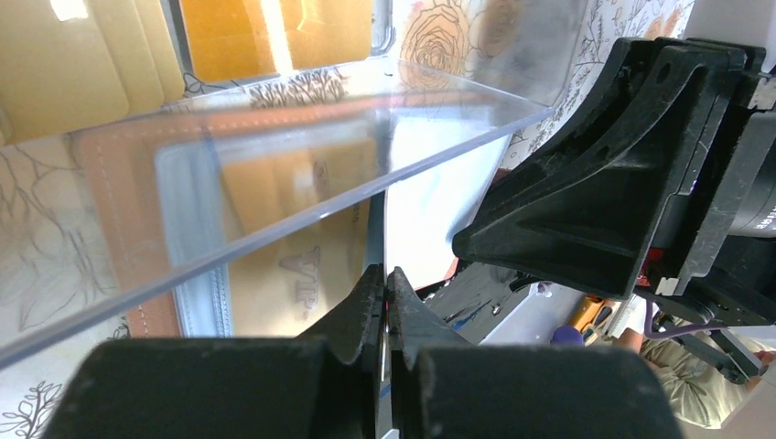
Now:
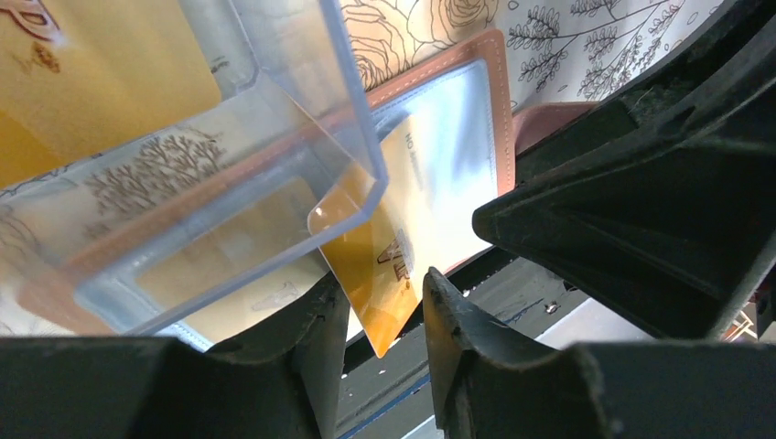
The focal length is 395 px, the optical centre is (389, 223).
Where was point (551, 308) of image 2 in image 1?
[496, 309]
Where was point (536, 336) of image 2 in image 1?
[480, 340]
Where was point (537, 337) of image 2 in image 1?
[479, 344]
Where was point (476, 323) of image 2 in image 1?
on the gripper
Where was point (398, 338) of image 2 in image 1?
hidden
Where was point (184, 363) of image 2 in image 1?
on the gripper
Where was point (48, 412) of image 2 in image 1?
on the gripper
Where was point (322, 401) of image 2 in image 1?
on the gripper
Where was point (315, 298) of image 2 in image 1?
on the gripper
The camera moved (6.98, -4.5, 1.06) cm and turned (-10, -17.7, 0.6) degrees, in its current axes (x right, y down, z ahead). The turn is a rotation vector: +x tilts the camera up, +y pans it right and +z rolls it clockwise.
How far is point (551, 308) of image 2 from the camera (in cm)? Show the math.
In image 1: (496, 309)
Lens distortion: small
Corrected for the turn = (496, 309) rotated by (10, 17.7, -0.6) degrees = (640, 244)
Parallax in x = 640 − 551 = 89 px
Pixels from centre = 640 − 389 = 251 px
Depth = (focal length × move right − pixels from centre × move ahead) ÷ parallax = (395 × 6.98 − 251 × 1.06) ÷ 89 = (2757.1 − 266.06) ÷ 89 = 2491.04 ÷ 89 = 28.0 cm
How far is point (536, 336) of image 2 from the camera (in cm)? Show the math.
In image 1: (480, 340)
Lens distortion: small
Corrected for the turn = (480, 340) rotated by (10, 17.7, -0.6) degrees = (618, 276)
Parallax in x = 618 − 536 = 82 px
Pixels from centre = 618 − 389 = 229 px
Depth = (focal length × move right − pixels from centre × move ahead) ÷ parallax = (395 × 6.98 − 229 × 1.06) ÷ 82 = (2757.1 − 242.74) ÷ 82 = 2514.36 ÷ 82 = 30.7 cm
